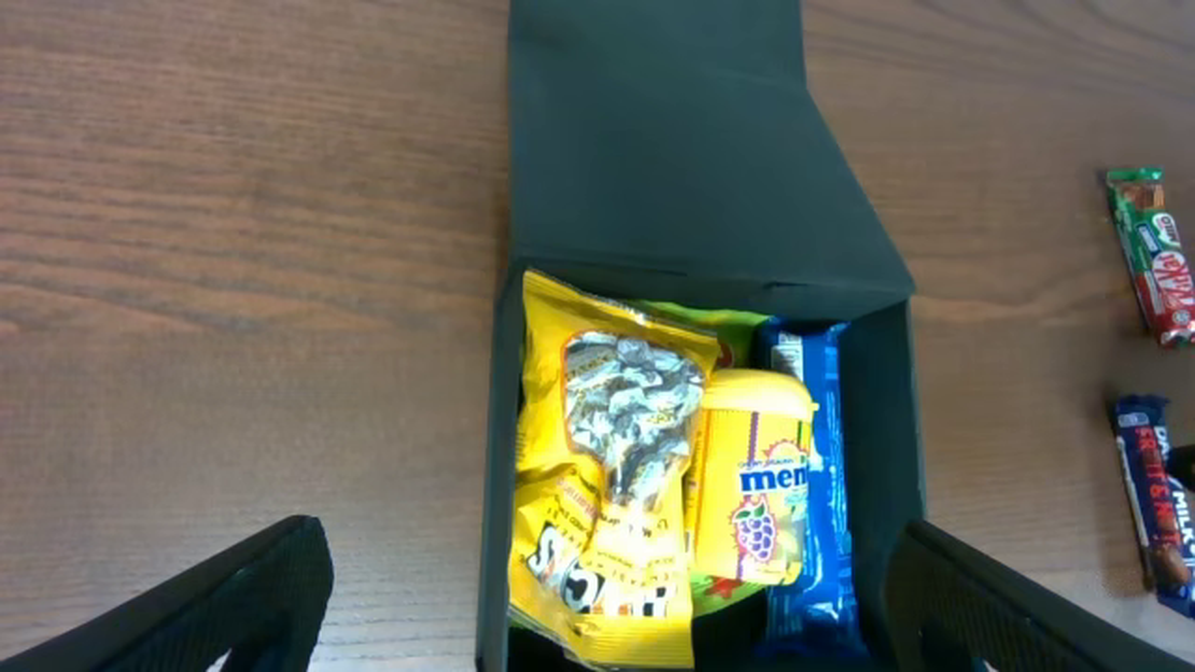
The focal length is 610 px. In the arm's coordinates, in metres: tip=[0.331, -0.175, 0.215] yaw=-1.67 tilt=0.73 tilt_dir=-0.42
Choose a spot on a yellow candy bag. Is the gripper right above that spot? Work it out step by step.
Yellow candy bag: at (617, 364)
Going straight down, the gripper lands at: (490, 505)
Gap right in the image ~ 0.048 m
Gap up in the image ~ 0.059 m
Image right, in the arm's axes = (cos(yaw), sin(yaw)) = (cos(-1.67), sin(-1.67)) = (-0.099, -0.995)
Image up, in the arm's axes = (-sin(yaw), cos(yaw)) = (0.995, -0.099)
Move = gap right * image right + gap up * image up = 0.048 * (-0.099, -0.995) + 0.059 * (0.995, -0.099) = (0.054, -0.054) m
Goal = tip + move = (0.331, -0.175) + (0.054, -0.054) = (0.385, -0.229) m
Length of the move = sqrt(0.054**2 + (-0.054)**2) = 0.076 m
Lined up (within 0.02 m)? 0.076 >= 0.02, so no
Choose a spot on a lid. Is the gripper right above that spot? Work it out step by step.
Lid: at (682, 176)
Going straight down, the gripper lands at: (490, 505)
Gap right in the image ~ 0.088 m
Gap up in the image ~ 0.160 m
Image right, in the arm's axes = (cos(yaw), sin(yaw)) = (cos(-1.67), sin(-1.67)) = (-0.099, -0.995)
Image up, in the arm's axes = (-sin(yaw), cos(yaw)) = (0.995, -0.099)
Move = gap right * image right + gap up * image up = 0.088 * (-0.099, -0.995) + 0.160 * (0.995, -0.099) = (0.150, -0.103) m
Goal = tip + move = (0.331, -0.175) + (0.150, -0.103) = (0.481, -0.278) m
Length of the move = sqrt(0.150**2 + (-0.103)**2) = 0.182 m
Lined up (within 0.02 m)? 0.182 >= 0.02, so no
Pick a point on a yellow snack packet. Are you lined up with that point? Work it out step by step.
Yellow snack packet: at (749, 475)
Going straight down, the gripper lands at: (490, 505)
Gap right in the image ~ 0.110 m
Gap up in the image ~ 0.014 m
Image right, in the arm's axes = (cos(yaw), sin(yaw)) = (cos(-1.67), sin(-1.67)) = (-0.099, -0.995)
Image up, in the arm's axes = (-sin(yaw), cos(yaw)) = (0.995, -0.099)
Move = gap right * image right + gap up * image up = 0.110 * (-0.099, -0.995) + 0.014 * (0.995, -0.099) = (0.003, -0.111) m
Goal = tip + move = (0.331, -0.175) + (0.003, -0.111) = (0.334, -0.286) m
Length of the move = sqrt(0.003**2 + (-0.111)**2) = 0.111 m
Lined up (within 0.02 m)? 0.111 >= 0.02, so no
